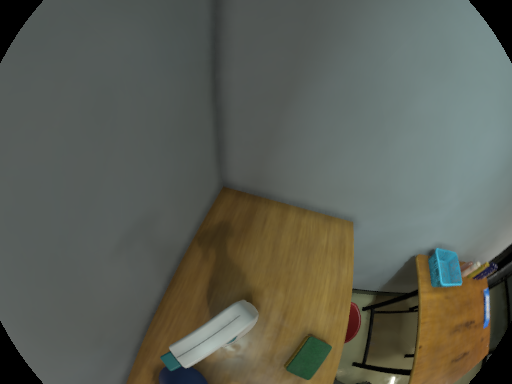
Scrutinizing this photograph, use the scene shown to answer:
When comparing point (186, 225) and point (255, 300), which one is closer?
point (255, 300)

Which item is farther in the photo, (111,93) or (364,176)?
(364,176)

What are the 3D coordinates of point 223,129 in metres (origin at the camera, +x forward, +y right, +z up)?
(0.410, -0.082, 0.157)

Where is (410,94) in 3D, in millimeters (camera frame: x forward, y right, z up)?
(200, 301, 190)

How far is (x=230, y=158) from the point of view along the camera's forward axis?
47.4 cm

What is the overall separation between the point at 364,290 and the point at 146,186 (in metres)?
1.423

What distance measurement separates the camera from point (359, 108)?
0.888 ft

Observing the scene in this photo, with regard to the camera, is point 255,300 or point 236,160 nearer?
point 255,300

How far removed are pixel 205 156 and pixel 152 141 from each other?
183 mm

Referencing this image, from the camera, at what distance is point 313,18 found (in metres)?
0.176

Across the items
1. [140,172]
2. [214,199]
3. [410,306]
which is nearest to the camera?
[140,172]

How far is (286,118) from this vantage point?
0.343 m

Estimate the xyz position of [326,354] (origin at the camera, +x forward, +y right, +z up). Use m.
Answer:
(0.226, 0.149, -0.342)

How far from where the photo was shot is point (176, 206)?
32.8 centimetres

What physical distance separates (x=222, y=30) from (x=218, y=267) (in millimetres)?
528

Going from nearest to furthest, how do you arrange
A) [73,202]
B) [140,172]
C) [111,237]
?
[73,202] → [111,237] → [140,172]

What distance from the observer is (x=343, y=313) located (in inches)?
12.31

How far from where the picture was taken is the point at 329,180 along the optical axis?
1.386 ft

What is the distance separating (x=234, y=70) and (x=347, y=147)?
29.5 cm

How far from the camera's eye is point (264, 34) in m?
0.223

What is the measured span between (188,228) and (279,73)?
40.3cm

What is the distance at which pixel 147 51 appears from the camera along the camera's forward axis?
0.443 ft

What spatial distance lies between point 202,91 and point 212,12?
0.573 feet
